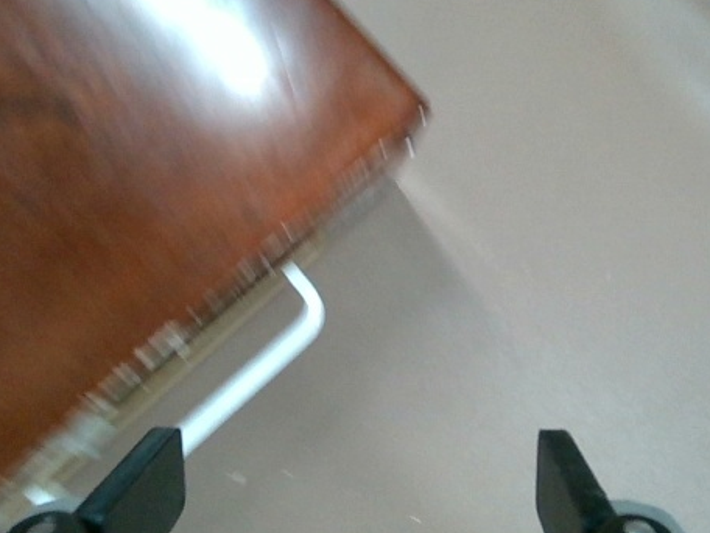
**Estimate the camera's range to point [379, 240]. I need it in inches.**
The scene depth at point [379, 240] is 18.2 inches.

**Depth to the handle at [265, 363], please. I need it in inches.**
The handle at [265, 363] appears at a camera distance of 18.0 inches.

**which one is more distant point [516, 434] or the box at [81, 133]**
Of point [516, 434] and the box at [81, 133], the one farther from the camera is point [516, 434].

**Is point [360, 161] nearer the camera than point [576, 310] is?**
yes

